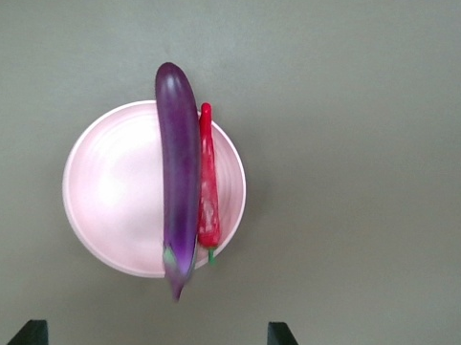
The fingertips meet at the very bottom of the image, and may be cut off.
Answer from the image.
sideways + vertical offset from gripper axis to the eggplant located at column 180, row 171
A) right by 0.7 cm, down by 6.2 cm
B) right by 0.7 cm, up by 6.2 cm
B
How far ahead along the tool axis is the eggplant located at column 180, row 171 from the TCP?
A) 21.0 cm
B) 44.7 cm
A
